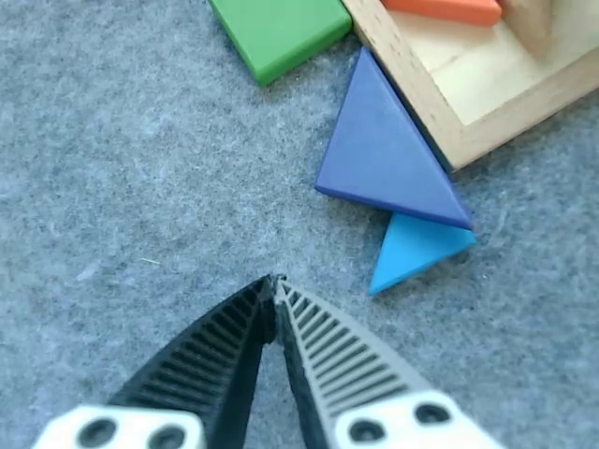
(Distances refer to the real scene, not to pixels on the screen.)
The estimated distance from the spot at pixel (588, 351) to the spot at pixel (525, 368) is 1.8 cm.
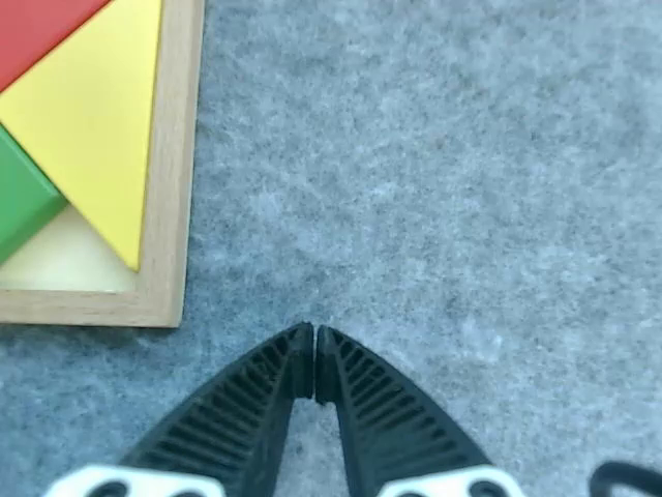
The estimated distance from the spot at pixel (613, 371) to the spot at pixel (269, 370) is 9.9 cm.
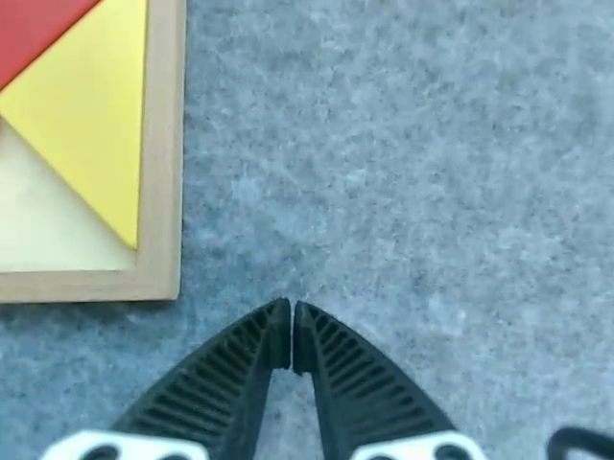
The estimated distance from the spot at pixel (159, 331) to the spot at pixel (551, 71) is 15.5 cm.
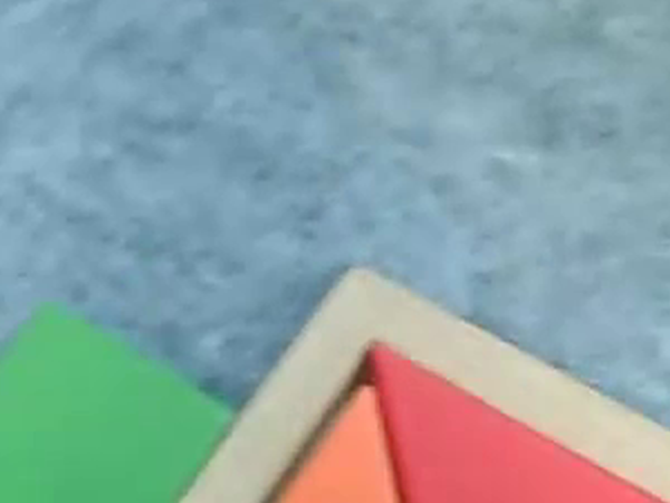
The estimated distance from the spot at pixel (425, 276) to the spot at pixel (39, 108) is 7.3 cm.
